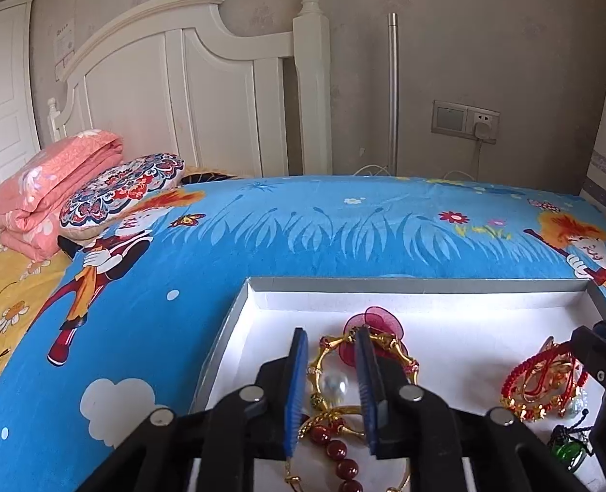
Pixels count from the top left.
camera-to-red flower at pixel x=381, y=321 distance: 175 mm
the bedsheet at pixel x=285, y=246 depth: 299 mm
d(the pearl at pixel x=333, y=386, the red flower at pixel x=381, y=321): 50 mm
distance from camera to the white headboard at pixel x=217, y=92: 759 mm
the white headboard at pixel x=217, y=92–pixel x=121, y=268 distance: 663 mm
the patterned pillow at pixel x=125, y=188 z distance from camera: 573 mm
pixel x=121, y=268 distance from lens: 291 mm
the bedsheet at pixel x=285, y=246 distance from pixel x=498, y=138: 654 mm
